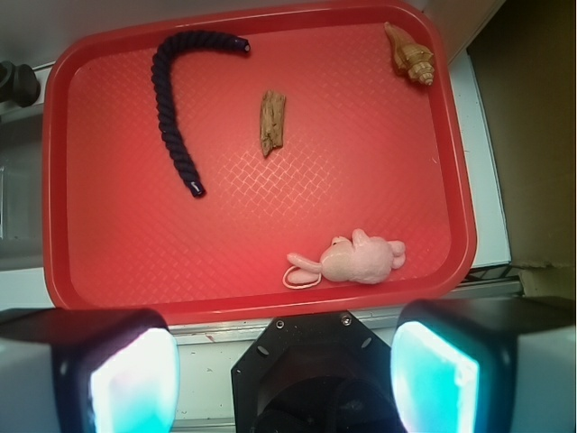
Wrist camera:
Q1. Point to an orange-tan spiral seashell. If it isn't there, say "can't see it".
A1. (410, 54)

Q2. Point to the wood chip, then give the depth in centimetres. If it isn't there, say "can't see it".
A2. (271, 120), 29 centimeters

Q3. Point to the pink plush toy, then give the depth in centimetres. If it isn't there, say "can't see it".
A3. (356, 258), 25 centimeters

